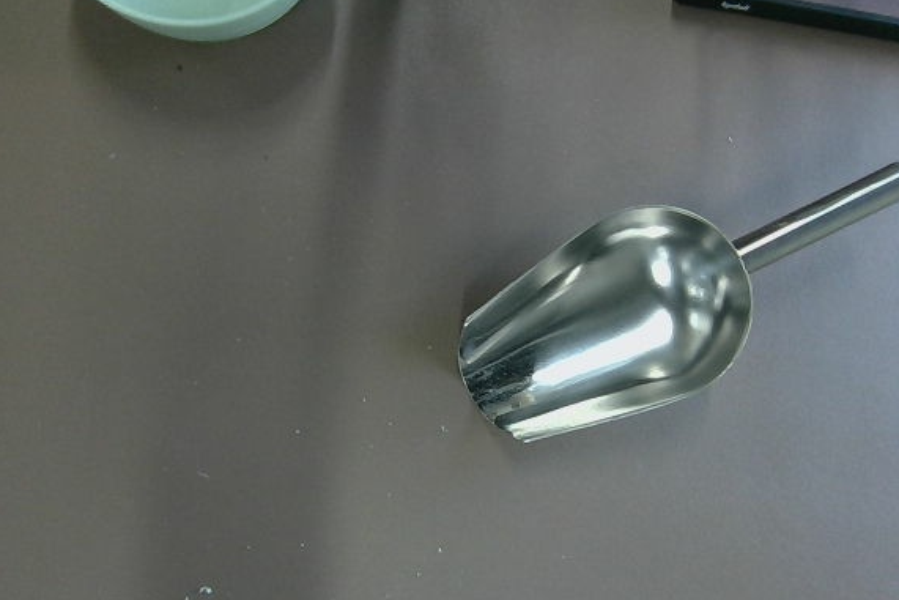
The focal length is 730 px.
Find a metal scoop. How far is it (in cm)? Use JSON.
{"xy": [628, 318], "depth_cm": 36.9}
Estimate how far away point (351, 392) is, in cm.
37.8
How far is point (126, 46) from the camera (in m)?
0.381
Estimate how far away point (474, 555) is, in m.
0.377
